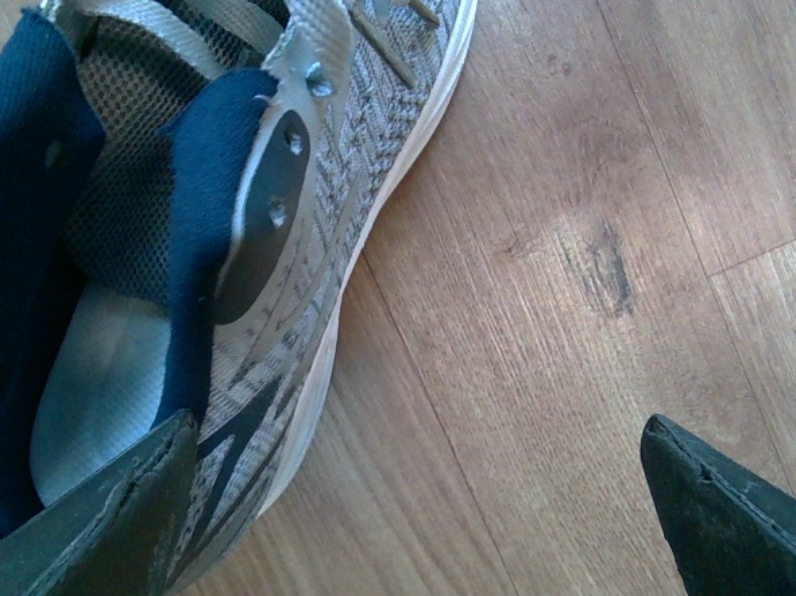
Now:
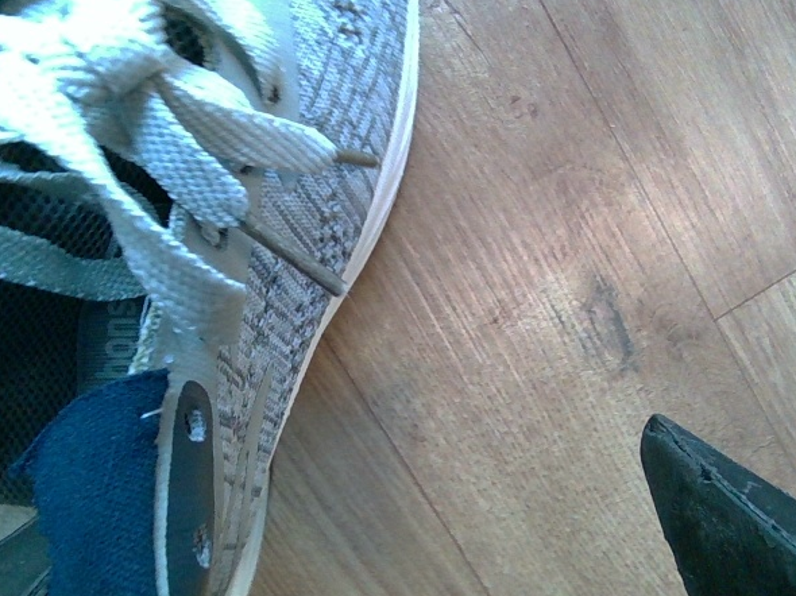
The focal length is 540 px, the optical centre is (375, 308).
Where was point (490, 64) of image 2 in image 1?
[534, 24]
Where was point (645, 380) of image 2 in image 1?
[637, 322]
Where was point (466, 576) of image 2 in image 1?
[454, 474]
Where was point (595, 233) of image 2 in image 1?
[608, 185]
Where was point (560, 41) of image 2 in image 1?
[598, 10]
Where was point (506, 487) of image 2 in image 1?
[500, 400]
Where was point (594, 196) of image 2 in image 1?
[611, 151]
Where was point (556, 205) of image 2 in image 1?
[576, 155]
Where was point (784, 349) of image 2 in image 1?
[769, 313]
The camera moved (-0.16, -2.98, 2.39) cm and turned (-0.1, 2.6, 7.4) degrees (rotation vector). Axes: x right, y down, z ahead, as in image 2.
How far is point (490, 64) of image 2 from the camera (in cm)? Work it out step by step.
Match in image 1: (534, 24)
Lens distortion: small
With the camera's turn undone = (534, 24) rotated by (0.1, -2.6, -7.4) degrees = (471, 9)
Disparity in y = 9 - 64 = -55 px
Pixels from centre = 9 - 308 = -299 px
Depth = (focal length * move down - pixels from centre * move ahead) / disparity = (540 * (-2.98) - (-299) * 2.39) / (-55) = (-1609.2 - (-714.61)) / (-55) = -894.59 / (-55) = 16.3 cm
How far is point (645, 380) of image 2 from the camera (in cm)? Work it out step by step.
Match in image 1: (637, 322)
Lens distortion: small
With the camera's turn undone = (637, 322) rotated by (0.1, -2.6, -7.4) degrees = (607, 289)
Disparity in y = 289 - 380 = -91 px
Pixels from centre = 289 - 308 = -19 px
Depth = (focal length * move down - pixels from centre * move ahead) / disparity = (540 * (-2.98) - (-19) * 2.39) / (-91) = (-1609.2 - (-45.41)) / (-91) = -1563.79 / (-91) = 17.2 cm
